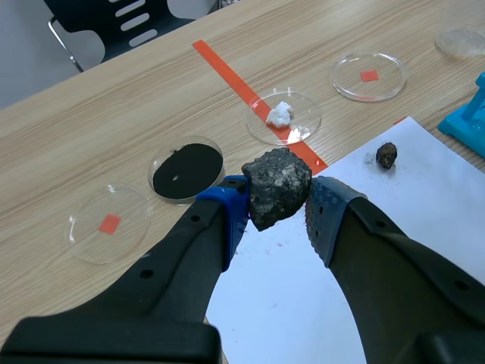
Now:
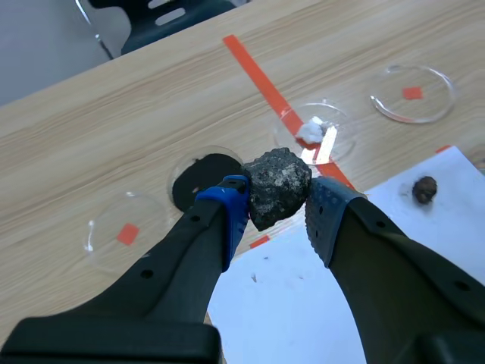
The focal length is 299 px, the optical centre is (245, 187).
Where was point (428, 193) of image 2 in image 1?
[389, 157]
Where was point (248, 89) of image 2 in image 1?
[219, 85]
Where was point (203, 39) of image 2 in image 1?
[173, 46]
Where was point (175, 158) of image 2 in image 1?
[152, 151]
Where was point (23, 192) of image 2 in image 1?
[1, 197]
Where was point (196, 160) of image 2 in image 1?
[174, 151]
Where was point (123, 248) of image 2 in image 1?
[106, 237]
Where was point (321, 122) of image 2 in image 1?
[288, 107]
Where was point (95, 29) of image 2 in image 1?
[69, 51]
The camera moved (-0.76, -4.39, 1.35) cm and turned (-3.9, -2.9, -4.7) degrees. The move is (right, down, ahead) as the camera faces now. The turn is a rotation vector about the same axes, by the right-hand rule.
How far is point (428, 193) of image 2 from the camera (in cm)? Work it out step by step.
In image 1: (389, 157)
Lens distortion: small
Corrected for the turn = (389, 157) rotated by (3.9, 2.9, 4.7) degrees = (412, 148)
Shift in y = 148 − 193 = -45 px
Pixels from centre = 148 − 187 = -39 px
Depth = (focal length × move down − pixels from centre × move ahead) ÷ shift = (299 × (-4.39) − (-39) × 1.35) ÷ (-45) = (-1312.61 − (-52.65)) ÷ (-45) = -1259.96 ÷ (-45) = 28.0 cm
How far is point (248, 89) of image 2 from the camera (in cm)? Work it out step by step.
In image 1: (219, 85)
Lens distortion: small
Corrected for the turn = (219, 85) rotated by (3.9, 2.9, 4.7) degrees = (243, 61)
Shift in y = 61 − 89 = -28 px
Pixels from centre = 61 − 187 = -126 px
Depth = (focal length × move down − pixels from centre × move ahead) ÷ shift = (299 × (-4.39) − (-126) × 1.35) ÷ (-28) = (-1312.61 − (-170.1)) ÷ (-28) = -1142.51 ÷ (-28) = 40.8 cm
